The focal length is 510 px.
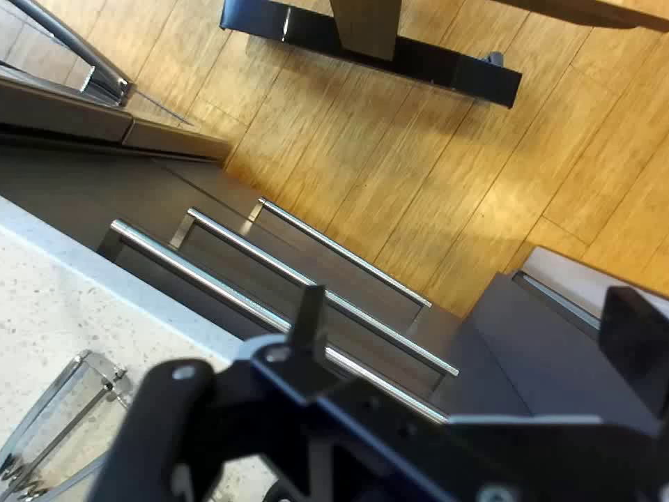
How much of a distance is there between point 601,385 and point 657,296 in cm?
14.8

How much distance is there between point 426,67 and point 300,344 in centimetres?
106.3

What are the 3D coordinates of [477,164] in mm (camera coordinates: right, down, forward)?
(331, -199, 1165)

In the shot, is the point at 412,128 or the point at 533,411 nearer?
the point at 533,411

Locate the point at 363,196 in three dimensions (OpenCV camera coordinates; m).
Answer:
(0.069, -0.128, 1.209)

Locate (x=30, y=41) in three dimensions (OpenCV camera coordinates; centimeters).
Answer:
(-69.5, -48.0, 121.8)

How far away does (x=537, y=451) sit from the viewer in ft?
0.29

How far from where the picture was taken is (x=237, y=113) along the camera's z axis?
1.22m

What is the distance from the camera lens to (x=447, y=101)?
1.16 m

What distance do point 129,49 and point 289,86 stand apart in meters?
0.38

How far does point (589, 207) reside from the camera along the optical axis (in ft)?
3.76

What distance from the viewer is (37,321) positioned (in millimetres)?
307

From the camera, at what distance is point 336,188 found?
1.22 m

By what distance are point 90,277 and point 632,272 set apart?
3.907ft

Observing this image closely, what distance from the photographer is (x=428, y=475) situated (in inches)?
2.87

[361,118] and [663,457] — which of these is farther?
[361,118]

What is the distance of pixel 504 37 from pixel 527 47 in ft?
0.18

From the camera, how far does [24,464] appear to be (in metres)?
0.33

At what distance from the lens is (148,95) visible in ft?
4.06

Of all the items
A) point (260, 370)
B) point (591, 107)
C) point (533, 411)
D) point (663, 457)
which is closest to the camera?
point (663, 457)

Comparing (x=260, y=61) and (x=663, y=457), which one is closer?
(x=663, y=457)

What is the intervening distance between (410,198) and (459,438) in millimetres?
1131

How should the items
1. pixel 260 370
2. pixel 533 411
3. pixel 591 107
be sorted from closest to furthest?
pixel 260 370, pixel 533 411, pixel 591 107
